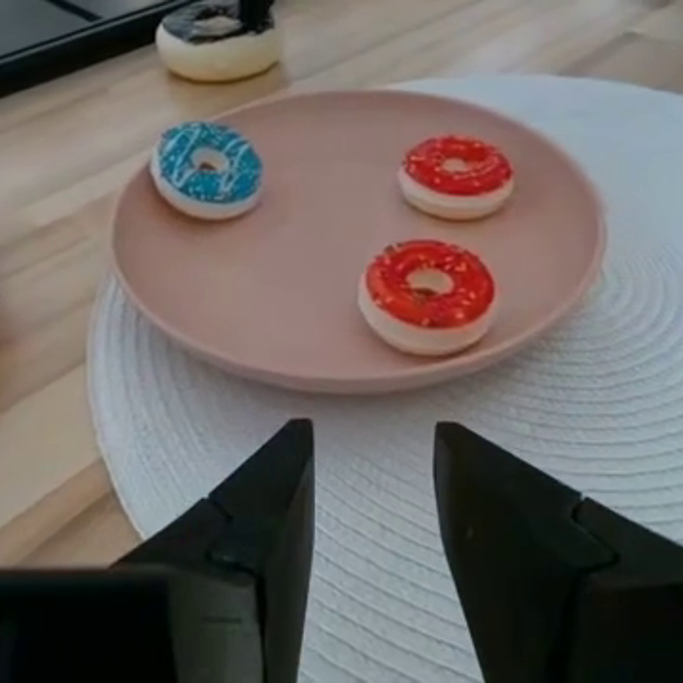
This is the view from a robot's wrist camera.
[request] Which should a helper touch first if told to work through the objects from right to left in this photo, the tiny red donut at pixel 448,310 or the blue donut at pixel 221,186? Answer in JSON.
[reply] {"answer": "the tiny red donut"}
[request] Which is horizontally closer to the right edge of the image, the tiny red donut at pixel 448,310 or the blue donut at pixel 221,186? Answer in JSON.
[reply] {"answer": "the tiny red donut"}
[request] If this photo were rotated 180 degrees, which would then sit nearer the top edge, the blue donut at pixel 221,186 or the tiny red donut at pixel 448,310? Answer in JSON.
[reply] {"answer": "the tiny red donut"}
